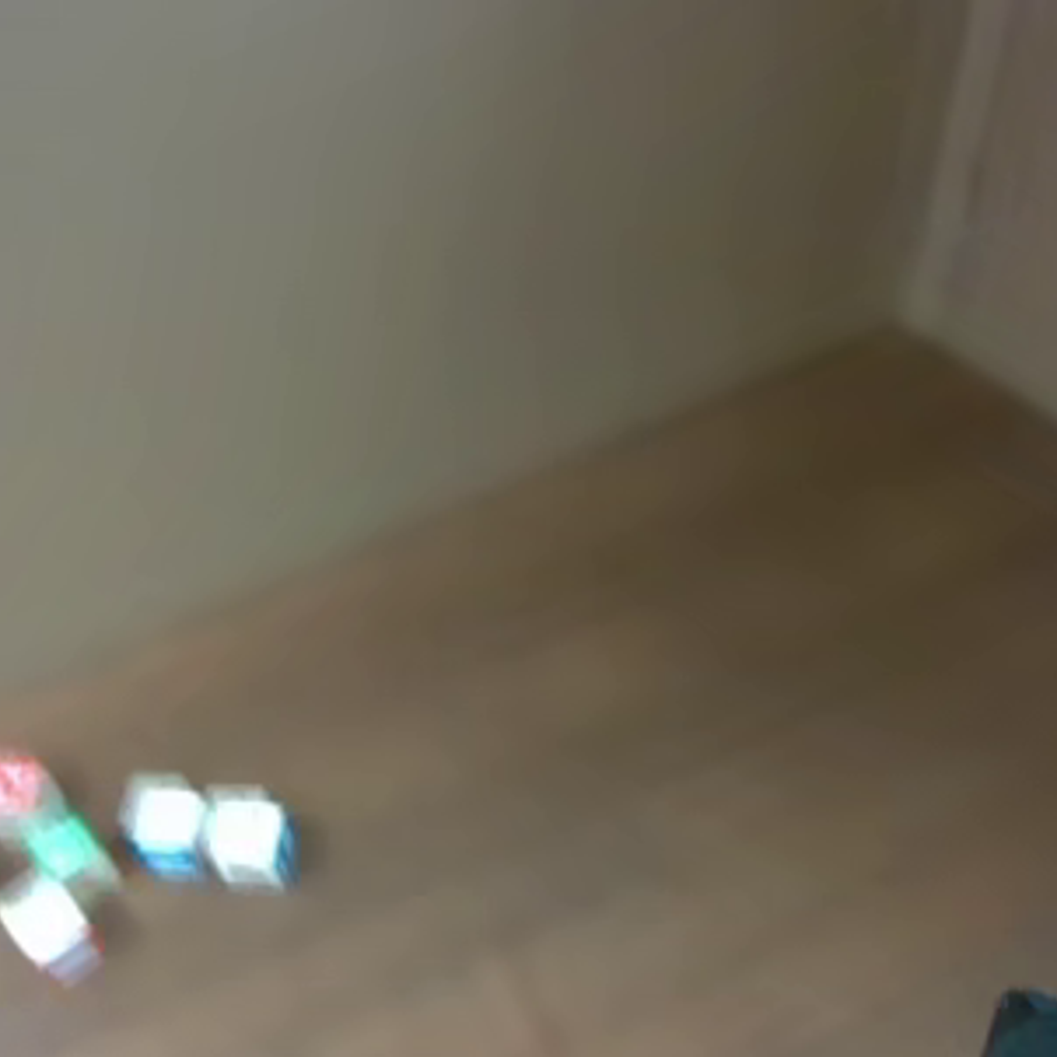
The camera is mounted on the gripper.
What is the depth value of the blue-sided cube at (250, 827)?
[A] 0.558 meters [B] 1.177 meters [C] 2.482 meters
A
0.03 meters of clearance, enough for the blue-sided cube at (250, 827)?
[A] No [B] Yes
A
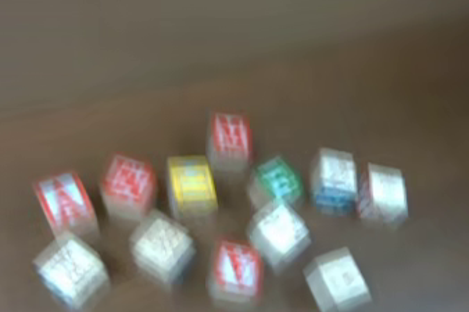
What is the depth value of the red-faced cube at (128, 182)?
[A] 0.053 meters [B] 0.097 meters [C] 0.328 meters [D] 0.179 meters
C
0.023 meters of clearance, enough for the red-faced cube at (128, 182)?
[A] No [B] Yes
A
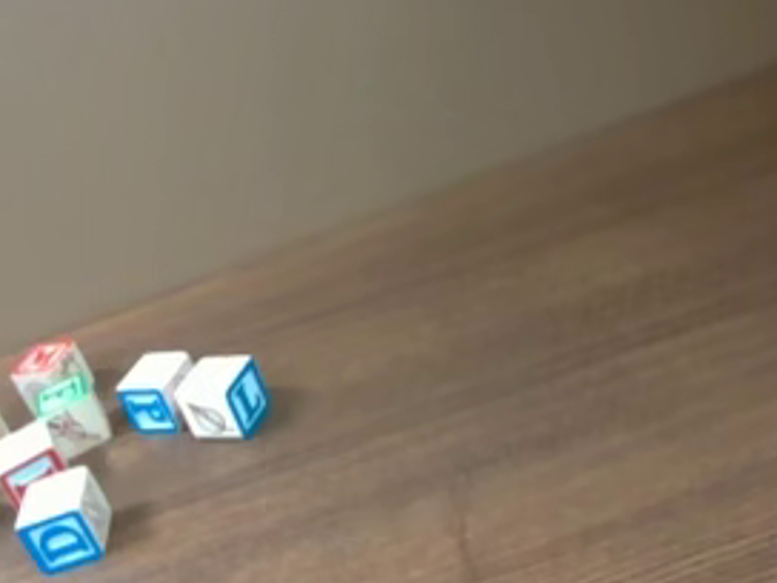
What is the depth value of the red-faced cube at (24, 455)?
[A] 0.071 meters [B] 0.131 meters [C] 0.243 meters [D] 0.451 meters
D
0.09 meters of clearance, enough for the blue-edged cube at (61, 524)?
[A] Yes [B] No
A
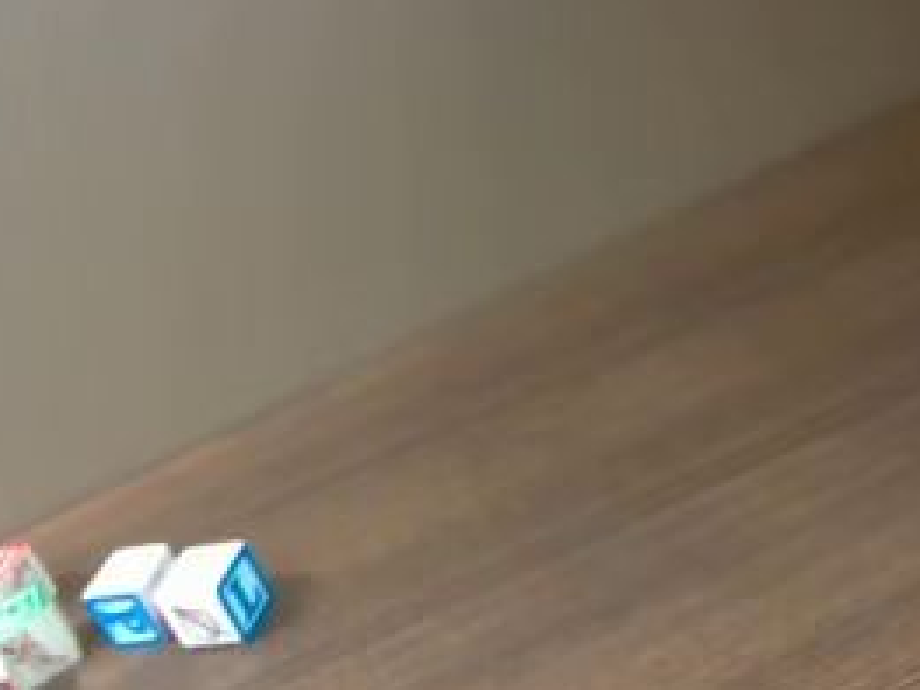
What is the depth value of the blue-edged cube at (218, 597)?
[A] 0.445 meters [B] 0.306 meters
A
